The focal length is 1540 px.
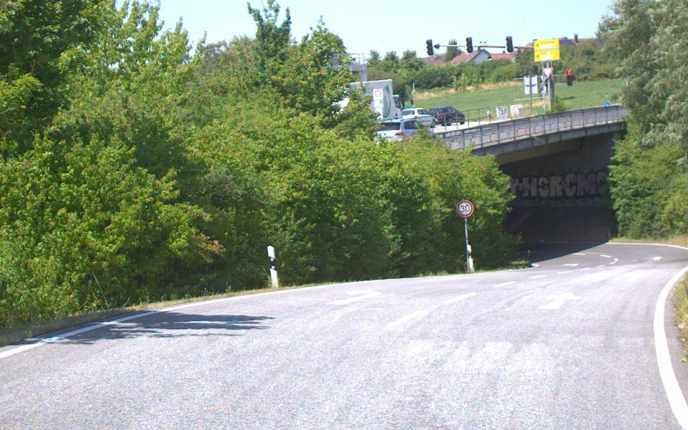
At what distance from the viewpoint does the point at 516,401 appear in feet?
38.5

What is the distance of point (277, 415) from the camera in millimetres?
10804

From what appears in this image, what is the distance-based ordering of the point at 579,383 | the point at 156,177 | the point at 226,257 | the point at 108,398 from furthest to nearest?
1. the point at 226,257
2. the point at 156,177
3. the point at 579,383
4. the point at 108,398

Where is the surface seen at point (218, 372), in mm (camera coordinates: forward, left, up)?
(13250, 1087, -1349)

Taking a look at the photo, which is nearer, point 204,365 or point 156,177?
point 204,365

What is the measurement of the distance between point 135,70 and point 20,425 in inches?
1041

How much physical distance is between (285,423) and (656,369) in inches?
206

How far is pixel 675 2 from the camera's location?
49.8m

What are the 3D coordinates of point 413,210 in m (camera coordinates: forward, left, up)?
(48.22, -2.16, 0.15)

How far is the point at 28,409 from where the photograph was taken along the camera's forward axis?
35.3 feet

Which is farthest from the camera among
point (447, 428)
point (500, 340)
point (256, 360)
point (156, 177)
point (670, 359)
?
point (156, 177)

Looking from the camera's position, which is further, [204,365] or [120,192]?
[120,192]

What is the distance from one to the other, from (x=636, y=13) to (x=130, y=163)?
100 ft

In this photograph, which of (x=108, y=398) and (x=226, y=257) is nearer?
(x=108, y=398)

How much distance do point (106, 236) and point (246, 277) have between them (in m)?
5.13

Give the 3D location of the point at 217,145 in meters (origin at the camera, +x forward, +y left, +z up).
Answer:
(31.08, 2.56, 1.39)

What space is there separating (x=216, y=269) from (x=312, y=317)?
1103cm

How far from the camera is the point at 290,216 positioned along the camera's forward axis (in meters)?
33.9

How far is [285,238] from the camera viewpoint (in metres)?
33.7

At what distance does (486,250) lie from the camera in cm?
5367

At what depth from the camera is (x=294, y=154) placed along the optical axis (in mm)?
36307

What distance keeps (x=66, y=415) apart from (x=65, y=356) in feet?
12.0

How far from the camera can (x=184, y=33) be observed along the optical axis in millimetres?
37933
